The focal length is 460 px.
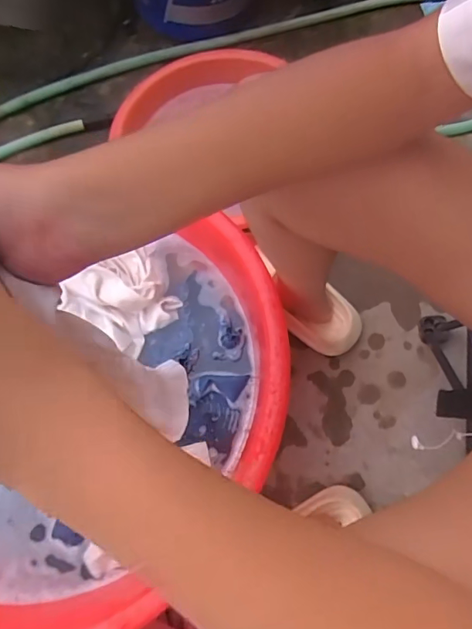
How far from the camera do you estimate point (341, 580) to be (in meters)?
0.17

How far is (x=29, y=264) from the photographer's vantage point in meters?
0.22

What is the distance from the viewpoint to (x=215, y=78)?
0.83m

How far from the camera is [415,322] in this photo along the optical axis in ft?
2.32

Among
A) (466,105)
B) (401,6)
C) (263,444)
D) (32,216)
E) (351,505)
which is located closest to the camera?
(32,216)

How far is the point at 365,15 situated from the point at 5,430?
1073 mm

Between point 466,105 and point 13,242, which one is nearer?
point 13,242

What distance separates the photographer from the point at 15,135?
95.1 cm

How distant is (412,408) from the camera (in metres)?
0.67

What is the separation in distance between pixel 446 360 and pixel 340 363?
16.2 cm

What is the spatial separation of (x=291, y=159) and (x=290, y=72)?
0.05 meters

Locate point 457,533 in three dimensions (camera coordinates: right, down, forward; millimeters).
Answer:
(133, 129, 269)

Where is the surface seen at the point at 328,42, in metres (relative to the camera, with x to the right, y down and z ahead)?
(0.208, -0.599, 0.935)

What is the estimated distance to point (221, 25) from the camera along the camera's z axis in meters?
0.93

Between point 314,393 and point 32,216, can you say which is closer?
point 32,216

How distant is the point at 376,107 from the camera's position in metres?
0.25

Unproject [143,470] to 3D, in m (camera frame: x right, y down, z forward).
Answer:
(-0.031, 0.055, 0.175)

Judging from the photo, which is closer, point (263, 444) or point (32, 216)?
point (32, 216)

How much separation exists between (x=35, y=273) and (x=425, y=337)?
0.61m

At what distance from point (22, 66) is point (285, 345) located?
0.88 m

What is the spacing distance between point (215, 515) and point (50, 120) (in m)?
0.97

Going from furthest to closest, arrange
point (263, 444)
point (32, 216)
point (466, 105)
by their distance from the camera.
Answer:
1. point (263, 444)
2. point (466, 105)
3. point (32, 216)

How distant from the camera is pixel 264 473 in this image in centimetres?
51.1
